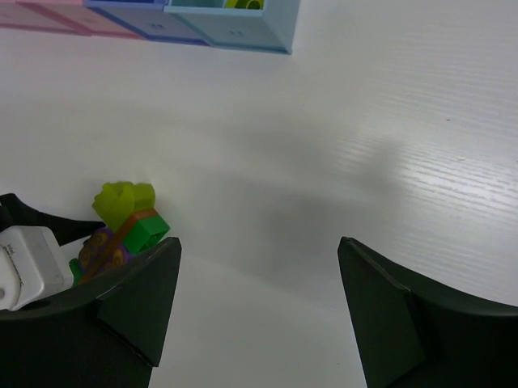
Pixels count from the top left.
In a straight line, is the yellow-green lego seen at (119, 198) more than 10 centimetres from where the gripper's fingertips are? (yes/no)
yes
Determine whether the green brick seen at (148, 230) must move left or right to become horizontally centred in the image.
right
